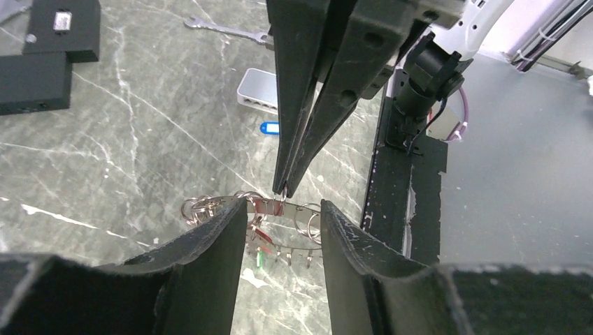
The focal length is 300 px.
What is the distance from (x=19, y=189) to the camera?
0.390 metres

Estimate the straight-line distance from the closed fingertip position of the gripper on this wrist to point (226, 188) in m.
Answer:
0.300

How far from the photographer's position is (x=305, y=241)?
1.363ft

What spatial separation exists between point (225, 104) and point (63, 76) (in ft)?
0.805

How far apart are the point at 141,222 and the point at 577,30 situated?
970mm

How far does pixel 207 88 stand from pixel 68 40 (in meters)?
0.239

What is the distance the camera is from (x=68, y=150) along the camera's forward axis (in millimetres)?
426

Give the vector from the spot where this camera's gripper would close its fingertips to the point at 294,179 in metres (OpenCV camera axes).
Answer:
(0.005, -0.012, 0.030)

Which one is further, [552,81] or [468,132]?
[552,81]

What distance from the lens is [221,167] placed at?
451 millimetres

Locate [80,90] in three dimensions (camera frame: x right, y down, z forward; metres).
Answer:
(-0.347, -0.127, 0.480)

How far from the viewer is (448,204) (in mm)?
474

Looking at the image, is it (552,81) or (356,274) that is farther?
(552,81)

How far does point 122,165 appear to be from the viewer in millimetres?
428

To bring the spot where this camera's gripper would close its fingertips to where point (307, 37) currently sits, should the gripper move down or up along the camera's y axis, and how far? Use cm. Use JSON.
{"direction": "up", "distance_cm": 7.0}

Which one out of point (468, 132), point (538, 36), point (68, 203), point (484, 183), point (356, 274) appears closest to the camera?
point (356, 274)

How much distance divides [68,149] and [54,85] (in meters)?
0.105

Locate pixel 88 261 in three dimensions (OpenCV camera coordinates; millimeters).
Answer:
(-250, 111, 361)

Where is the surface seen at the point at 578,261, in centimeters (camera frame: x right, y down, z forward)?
(43.5, 14.2, 46.0)

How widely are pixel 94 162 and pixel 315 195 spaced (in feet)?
1.044

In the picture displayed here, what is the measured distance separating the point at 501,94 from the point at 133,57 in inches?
28.74

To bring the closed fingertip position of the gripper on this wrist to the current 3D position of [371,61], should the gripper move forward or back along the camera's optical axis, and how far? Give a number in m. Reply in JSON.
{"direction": "back", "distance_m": 0.029}

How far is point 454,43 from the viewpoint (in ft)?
1.357

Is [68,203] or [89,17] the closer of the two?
[68,203]

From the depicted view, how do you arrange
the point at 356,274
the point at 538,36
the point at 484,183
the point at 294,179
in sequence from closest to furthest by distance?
the point at 356,274, the point at 294,179, the point at 484,183, the point at 538,36

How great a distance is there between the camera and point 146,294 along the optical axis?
54mm

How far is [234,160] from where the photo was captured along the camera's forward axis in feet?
1.508
